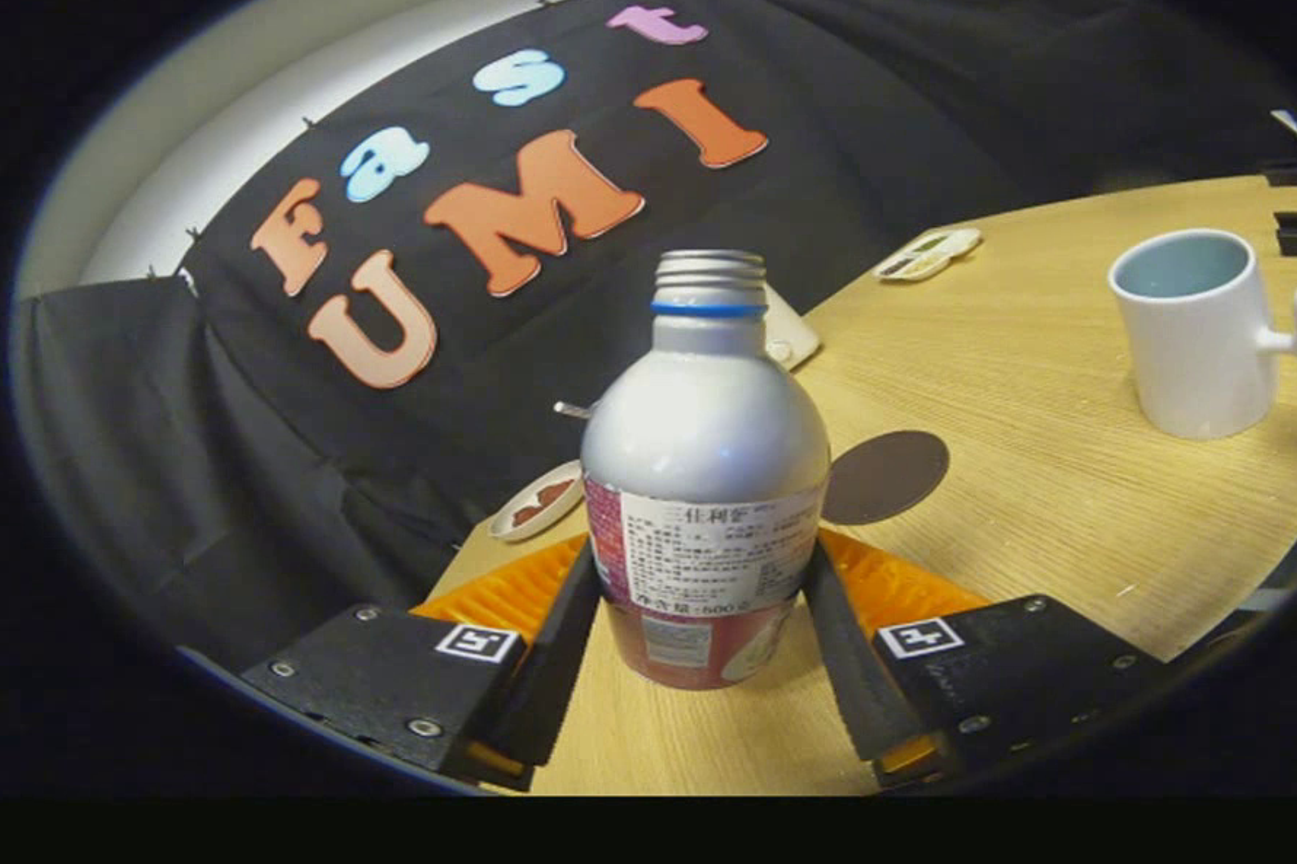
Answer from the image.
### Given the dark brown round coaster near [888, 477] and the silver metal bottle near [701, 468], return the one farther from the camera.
I'd go with the dark brown round coaster.

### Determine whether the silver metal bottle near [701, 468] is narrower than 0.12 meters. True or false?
true

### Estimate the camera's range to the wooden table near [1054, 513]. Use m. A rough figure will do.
Depth: 0.15 meters.

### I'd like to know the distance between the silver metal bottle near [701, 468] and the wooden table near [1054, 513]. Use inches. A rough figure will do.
That's roughly 7 inches.

